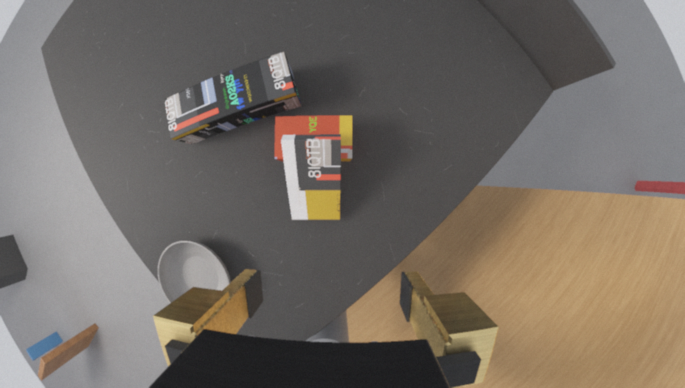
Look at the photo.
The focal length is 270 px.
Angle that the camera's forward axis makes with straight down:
3 degrees
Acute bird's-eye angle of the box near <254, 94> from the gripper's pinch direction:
16 degrees
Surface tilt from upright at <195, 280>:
90 degrees
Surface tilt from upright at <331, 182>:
53 degrees
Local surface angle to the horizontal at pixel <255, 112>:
90 degrees
